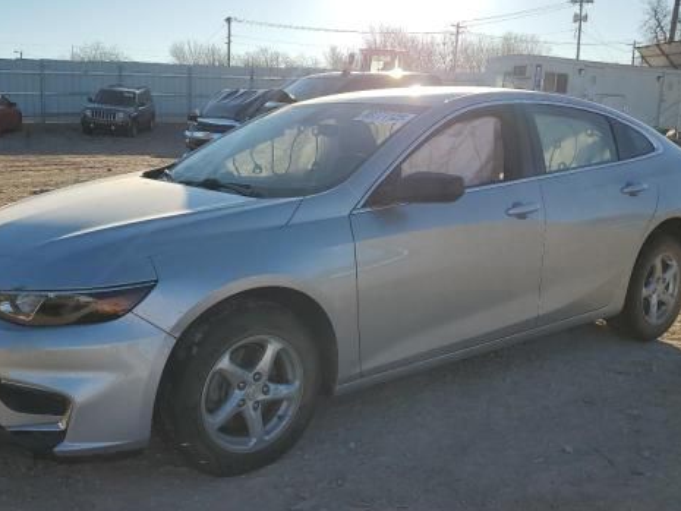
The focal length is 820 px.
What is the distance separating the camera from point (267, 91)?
1822 cm

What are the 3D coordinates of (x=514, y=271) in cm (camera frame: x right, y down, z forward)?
(91, 9, 433)

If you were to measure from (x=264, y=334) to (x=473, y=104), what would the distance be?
1.77 m

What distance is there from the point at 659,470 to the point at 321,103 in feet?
8.50

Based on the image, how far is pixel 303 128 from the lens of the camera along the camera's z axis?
4423 mm

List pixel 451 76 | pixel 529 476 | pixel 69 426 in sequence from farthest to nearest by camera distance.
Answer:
1. pixel 451 76
2. pixel 529 476
3. pixel 69 426

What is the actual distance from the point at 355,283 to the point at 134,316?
104cm

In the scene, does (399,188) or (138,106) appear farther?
(138,106)

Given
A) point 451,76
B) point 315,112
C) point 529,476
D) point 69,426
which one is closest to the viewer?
point 69,426

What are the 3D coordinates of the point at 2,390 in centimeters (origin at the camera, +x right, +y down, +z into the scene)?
(-126, 50, 301)

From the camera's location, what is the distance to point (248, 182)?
13.3 feet

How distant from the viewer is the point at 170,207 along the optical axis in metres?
3.63

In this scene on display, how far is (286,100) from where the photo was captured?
15888 mm

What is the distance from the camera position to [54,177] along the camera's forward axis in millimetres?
14590

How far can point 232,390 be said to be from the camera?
337 cm

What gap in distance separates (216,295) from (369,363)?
0.94 meters

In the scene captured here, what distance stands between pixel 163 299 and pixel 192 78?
3506 centimetres

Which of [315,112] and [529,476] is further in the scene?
[315,112]

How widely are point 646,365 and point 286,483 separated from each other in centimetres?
261

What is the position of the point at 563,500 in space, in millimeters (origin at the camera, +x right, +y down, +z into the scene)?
(907, 997, 3335)

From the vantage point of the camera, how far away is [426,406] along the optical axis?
426cm

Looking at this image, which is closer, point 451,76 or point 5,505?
point 5,505

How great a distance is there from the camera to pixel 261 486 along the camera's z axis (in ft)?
11.1
